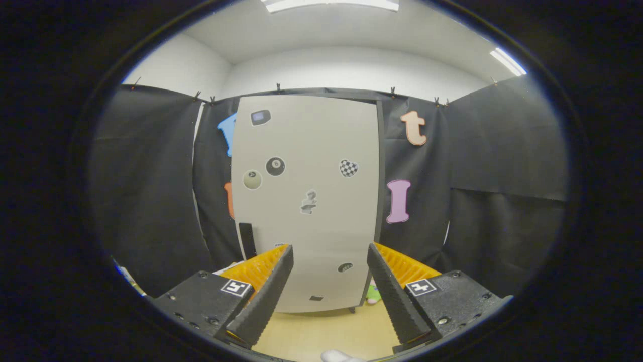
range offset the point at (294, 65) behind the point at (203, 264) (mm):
305
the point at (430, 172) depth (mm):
863
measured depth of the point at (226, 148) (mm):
840
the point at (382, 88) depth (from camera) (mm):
947
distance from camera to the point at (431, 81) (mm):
924
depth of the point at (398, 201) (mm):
882
